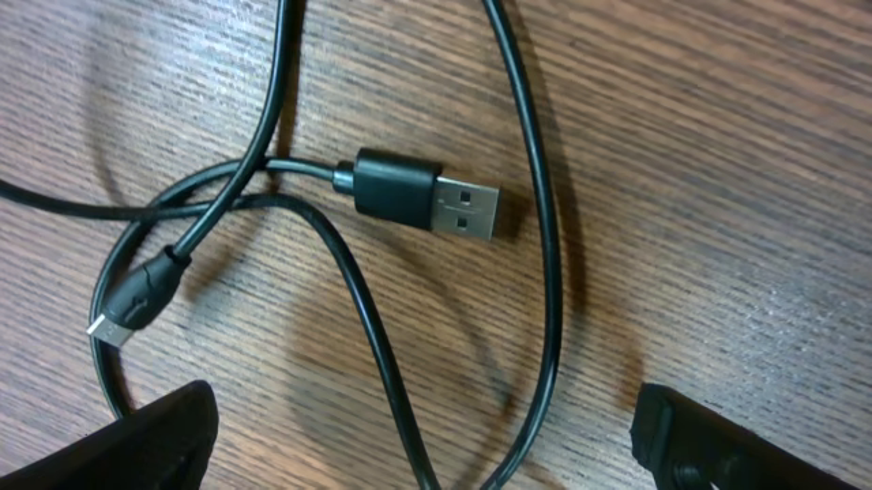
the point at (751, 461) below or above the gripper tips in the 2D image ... Below
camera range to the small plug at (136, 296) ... 9.8 cm
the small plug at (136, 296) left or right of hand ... Left
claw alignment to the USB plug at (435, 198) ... Right by 0.1 cm, then up by 4.3 cm
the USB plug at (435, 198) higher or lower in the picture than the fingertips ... Higher
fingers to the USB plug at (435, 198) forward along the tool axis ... 1.2 cm
